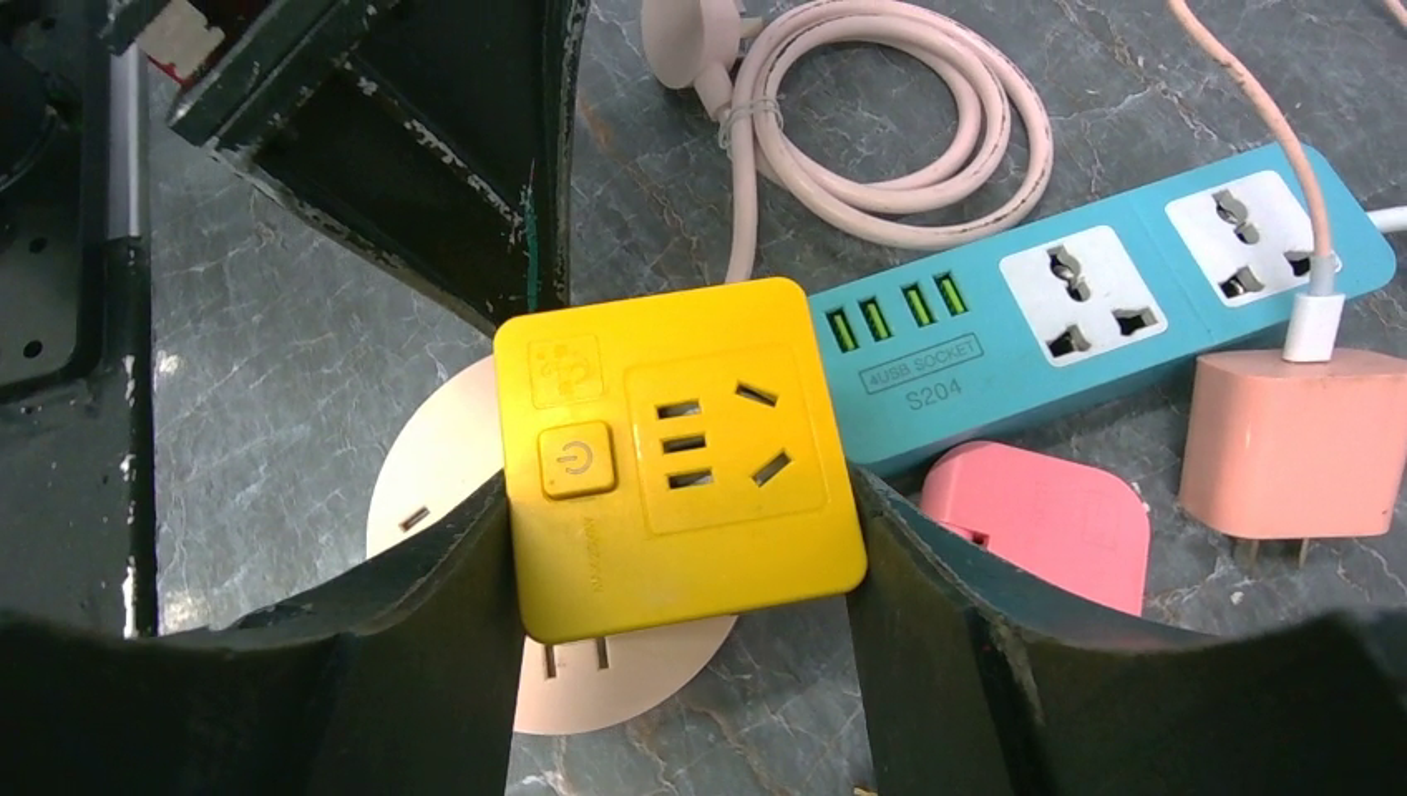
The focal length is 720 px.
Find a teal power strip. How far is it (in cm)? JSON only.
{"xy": [1012, 330], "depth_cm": 18.8}
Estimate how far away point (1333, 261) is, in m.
0.17
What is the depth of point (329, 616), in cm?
7.5
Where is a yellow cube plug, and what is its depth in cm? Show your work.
Position in the image: (681, 501)
Edge pixels: (507, 485), (835, 427)
Size in pixels = √((835 - 507)² + (485 - 427)²) = 333 px
True size ≈ 5.7 cm
Distance = focal length × true size / size in pixels = 720 × 5.7 / 333 = 12.3 cm
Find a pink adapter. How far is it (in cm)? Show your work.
Position in the image: (1052, 513)
Edge pixels: (935, 465), (1146, 557)
Size in pixels = √((1146 - 935)² + (557 - 465)²) = 230 px
True size ≈ 5.7 cm
Distance = focal length × true size / size in pixels = 720 × 5.7 / 230 = 17.8 cm
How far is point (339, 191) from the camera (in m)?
0.13
